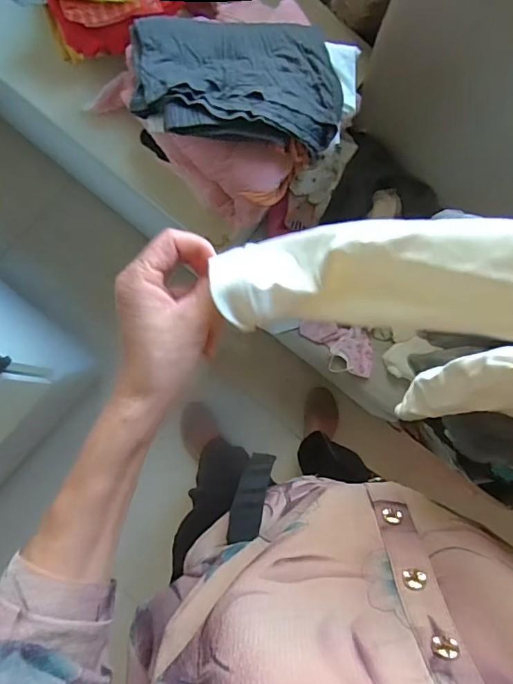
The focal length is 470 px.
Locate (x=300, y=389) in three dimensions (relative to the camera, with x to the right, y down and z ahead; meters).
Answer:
(0.124, 0.134, 1.316)

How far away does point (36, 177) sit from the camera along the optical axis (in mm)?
1213

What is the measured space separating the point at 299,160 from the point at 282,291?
464 millimetres

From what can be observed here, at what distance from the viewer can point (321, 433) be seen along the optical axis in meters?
1.235

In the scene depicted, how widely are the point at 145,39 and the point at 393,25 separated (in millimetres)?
421

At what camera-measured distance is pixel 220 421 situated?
4.232ft

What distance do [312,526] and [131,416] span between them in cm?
13.7

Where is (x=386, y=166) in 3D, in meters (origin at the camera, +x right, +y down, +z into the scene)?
(0.285, -0.383, 1.020)

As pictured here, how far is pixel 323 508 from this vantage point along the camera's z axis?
0.314m

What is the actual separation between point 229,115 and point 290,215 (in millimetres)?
405

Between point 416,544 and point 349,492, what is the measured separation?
0.056m

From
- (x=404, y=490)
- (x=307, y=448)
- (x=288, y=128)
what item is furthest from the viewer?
(x=307, y=448)

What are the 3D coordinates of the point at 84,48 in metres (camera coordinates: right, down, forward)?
(-0.279, -0.478, 0.758)

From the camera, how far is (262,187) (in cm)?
69.8

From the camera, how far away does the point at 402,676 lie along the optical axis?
0.202 m

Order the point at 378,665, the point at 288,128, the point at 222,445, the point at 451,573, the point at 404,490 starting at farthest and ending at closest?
the point at 222,445 → the point at 288,128 → the point at 404,490 → the point at 451,573 → the point at 378,665

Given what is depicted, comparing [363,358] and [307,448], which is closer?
[363,358]

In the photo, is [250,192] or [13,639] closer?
[13,639]

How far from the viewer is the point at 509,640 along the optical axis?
222 mm

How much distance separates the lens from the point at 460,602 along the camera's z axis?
0.246 m

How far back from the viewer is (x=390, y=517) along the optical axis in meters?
0.304

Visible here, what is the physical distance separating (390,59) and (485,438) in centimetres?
74.1

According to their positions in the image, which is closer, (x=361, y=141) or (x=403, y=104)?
(x=403, y=104)
